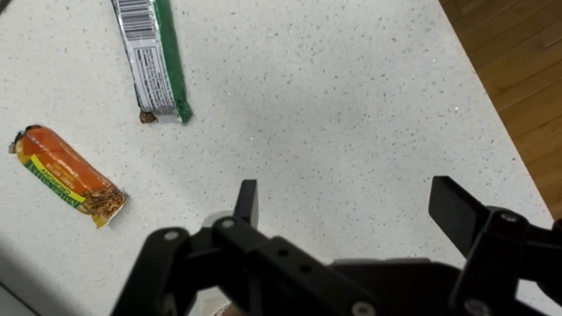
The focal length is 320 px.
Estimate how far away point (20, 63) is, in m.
0.318
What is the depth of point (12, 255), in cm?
44.8
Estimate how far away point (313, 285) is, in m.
0.079
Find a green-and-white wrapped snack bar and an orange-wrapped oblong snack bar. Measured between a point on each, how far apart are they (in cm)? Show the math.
Green-and-white wrapped snack bar: pixel (154, 62), depth ≈ 27.6 cm
Orange-wrapped oblong snack bar: pixel (68, 174), depth ≈ 33.9 cm
Offset in the image plane ≈ 15.2 cm
Depth offset = 33.9 - 27.6 = 6.3 cm
Distance = √(offset in the image plane² + depth offset²) = √(15.2² + 6.3²) = 16.5 cm
